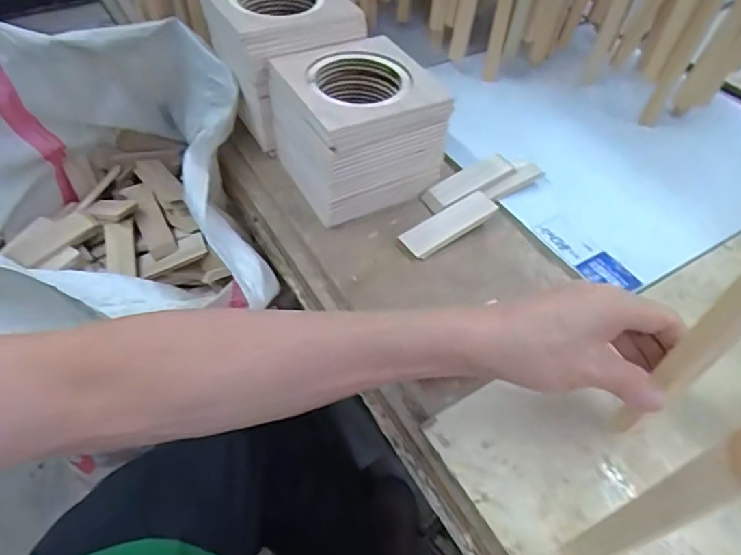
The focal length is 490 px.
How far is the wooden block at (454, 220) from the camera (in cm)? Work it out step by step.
Endpoints: (407, 250), (491, 199)
Real size: about 9.3 cm
Size in the image = sqrt((491 - 407)^2 + (250 - 199)^2) = 98 px
Distance from the camera = focal length * real size / size in the image = 490 * 9.3 / 98 = 46.5 cm
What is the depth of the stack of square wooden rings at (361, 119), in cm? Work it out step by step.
Endpoints: (361, 39), (361, 217)
Real size: about 17.3 cm
Size in the image = 217 - 39 = 178 px
Distance from the camera = focal length * real size / size in the image = 490 * 17.3 / 178 = 47.6 cm
